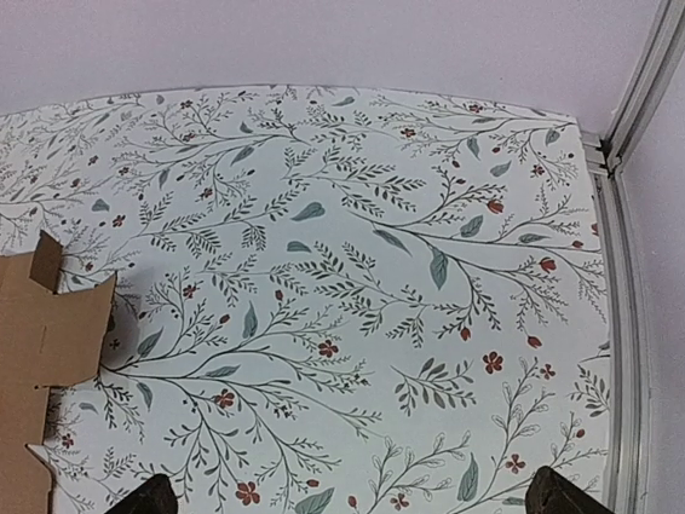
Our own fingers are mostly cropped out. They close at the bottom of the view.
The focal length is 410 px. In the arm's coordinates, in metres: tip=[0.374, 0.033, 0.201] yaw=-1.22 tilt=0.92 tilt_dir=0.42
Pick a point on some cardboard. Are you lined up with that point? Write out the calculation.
Cardboard: at (28, 341)
Where the gripper would land, going straight down: (377, 493)
Offset right in the picture ~ -0.355 m
Offset up in the picture ~ 0.120 m
Picture right, in the arm's axes = (cos(yaw), sin(yaw)) = (cos(-1.22), sin(-1.22)) = (0.344, -0.939)
Picture up, in the arm's axes = (-sin(yaw), cos(yaw)) = (0.939, 0.344)
Move = offset right * picture right + offset up * picture up = -0.355 * (0.344, -0.939) + 0.120 * (0.939, 0.344) = (-0.009, 0.375) m
Target = tip + move = (0.374, 0.033) + (-0.009, 0.375) = (0.365, 0.408) m
Distance to move = sqrt((-0.009)**2 + 0.375**2) = 0.375 m
Lined up (within 0.02 m)? 0.375 >= 0.02, so no
